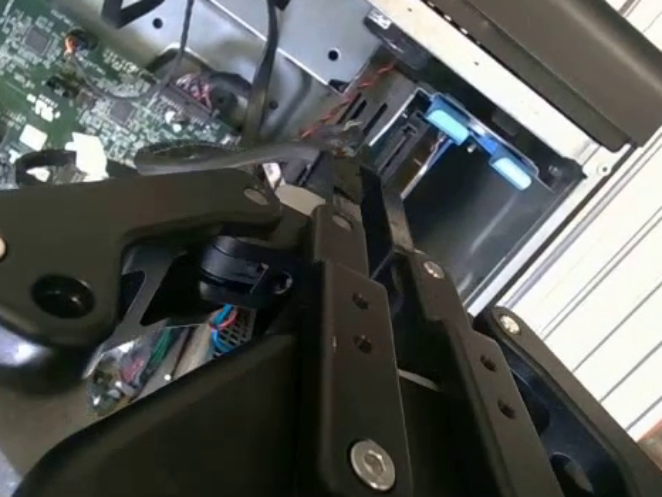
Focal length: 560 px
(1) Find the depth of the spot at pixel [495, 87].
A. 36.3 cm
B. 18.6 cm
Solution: B
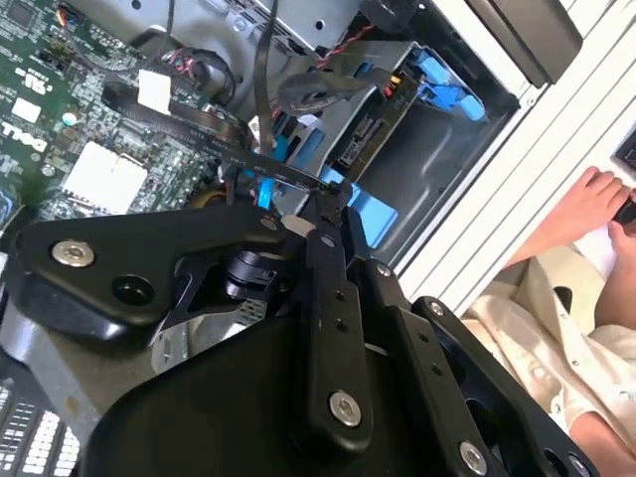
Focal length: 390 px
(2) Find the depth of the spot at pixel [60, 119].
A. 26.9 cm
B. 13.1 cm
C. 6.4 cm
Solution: A
